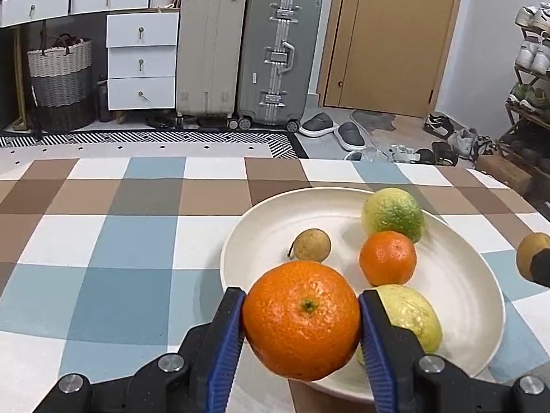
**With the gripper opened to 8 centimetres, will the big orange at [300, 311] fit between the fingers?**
yes

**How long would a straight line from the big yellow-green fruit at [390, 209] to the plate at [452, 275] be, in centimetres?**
approx. 8.6 centimetres

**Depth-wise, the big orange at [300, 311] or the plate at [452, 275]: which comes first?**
the big orange

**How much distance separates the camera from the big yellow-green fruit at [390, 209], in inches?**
approx. 11.0 inches

